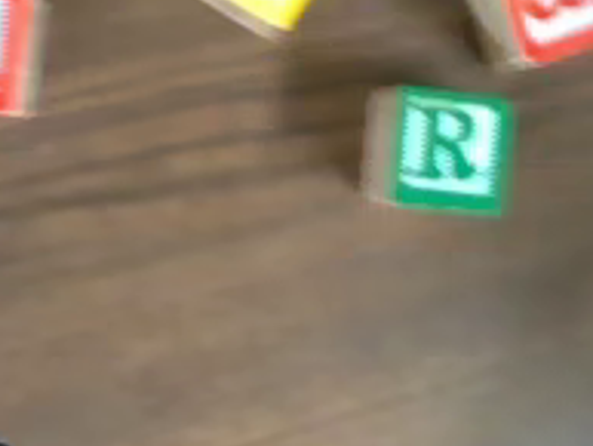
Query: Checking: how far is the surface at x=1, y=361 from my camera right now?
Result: 274 mm.
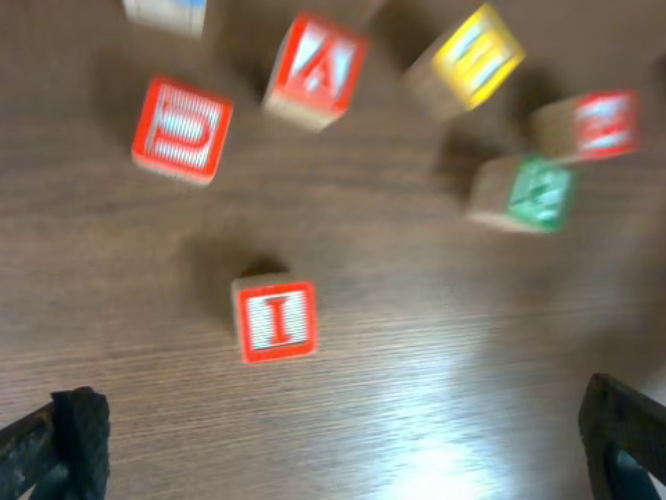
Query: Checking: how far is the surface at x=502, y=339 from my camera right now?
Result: 253 mm.
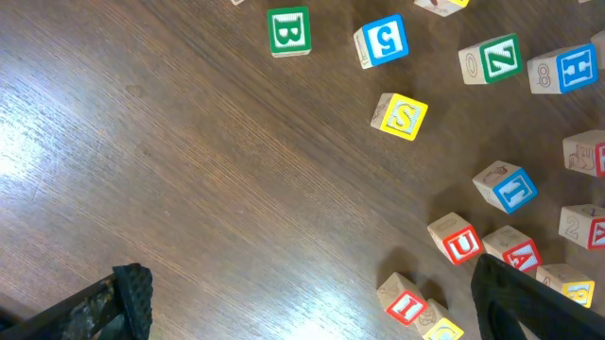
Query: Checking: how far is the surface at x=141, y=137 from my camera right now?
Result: 266 mm.
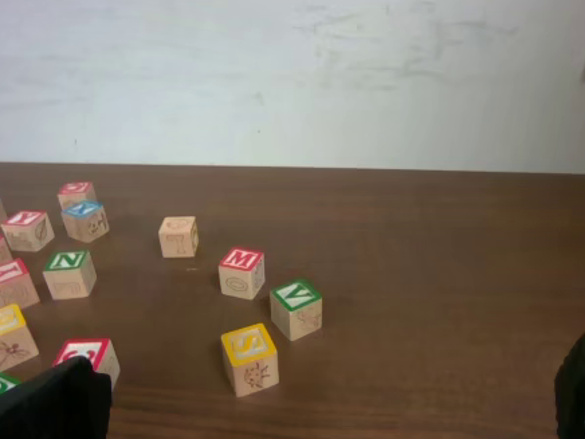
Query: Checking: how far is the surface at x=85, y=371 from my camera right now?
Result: 86 mm.
